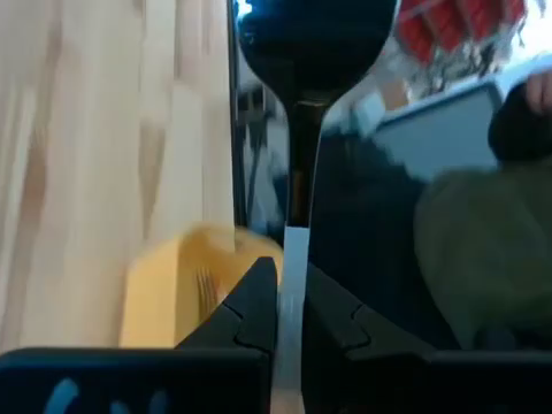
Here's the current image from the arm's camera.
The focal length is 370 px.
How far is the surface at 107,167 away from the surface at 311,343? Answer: 28.9 cm
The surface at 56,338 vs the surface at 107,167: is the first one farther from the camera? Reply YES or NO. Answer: NO
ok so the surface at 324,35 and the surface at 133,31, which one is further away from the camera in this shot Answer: the surface at 133,31
